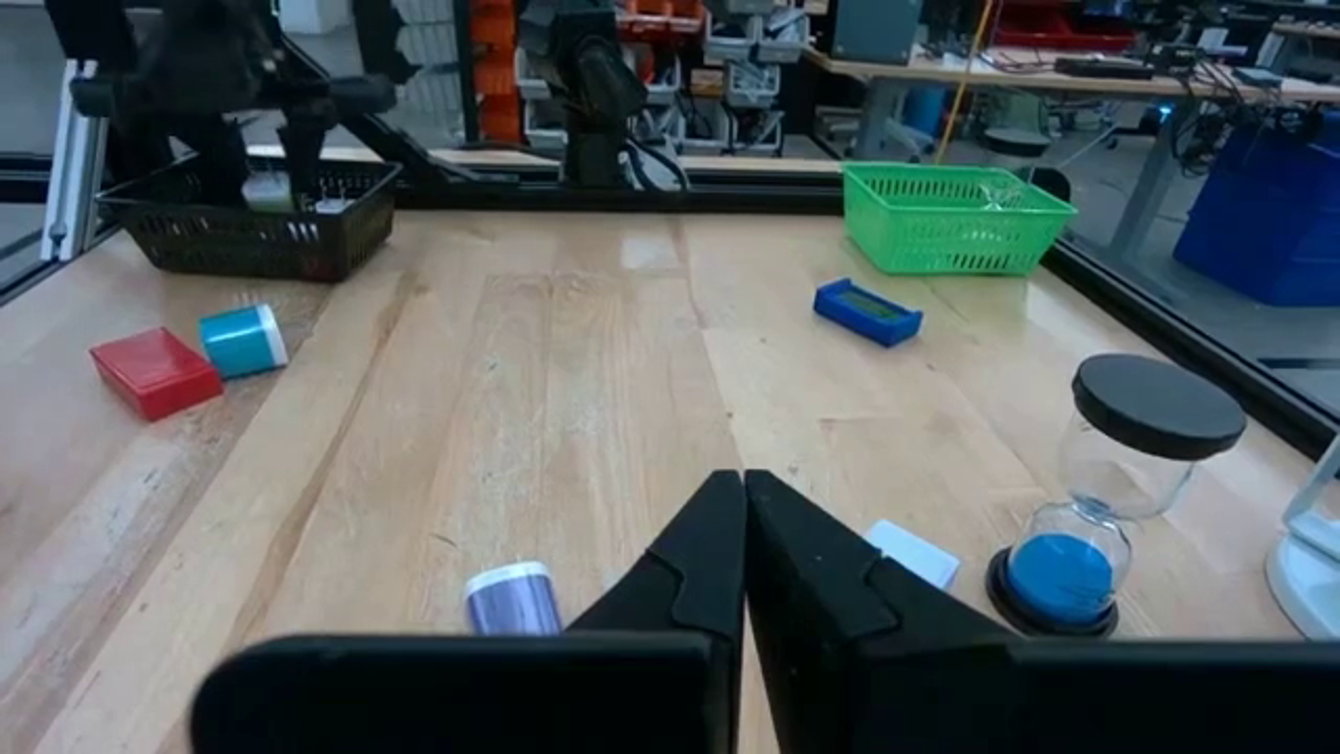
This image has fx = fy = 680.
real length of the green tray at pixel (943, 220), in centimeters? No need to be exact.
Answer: 16 cm
